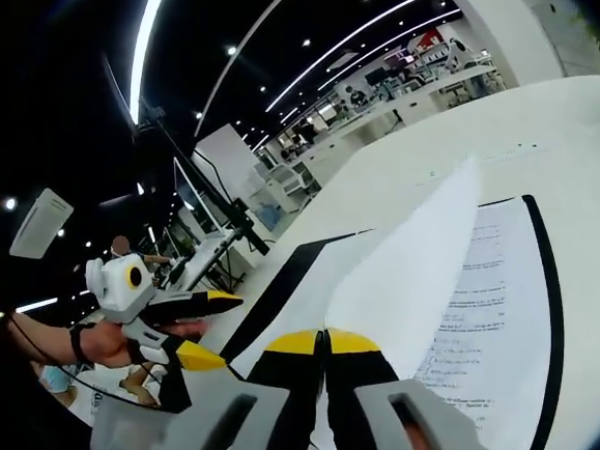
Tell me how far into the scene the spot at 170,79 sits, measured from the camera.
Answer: about 90.9 in
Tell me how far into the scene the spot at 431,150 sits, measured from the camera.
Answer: about 18.3 in
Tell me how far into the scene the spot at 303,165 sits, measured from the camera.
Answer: about 128.4 in
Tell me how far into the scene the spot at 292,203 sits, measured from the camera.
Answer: about 142.5 in
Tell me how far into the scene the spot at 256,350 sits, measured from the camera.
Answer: about 11.6 in
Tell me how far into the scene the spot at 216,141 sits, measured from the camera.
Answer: about 173.9 in
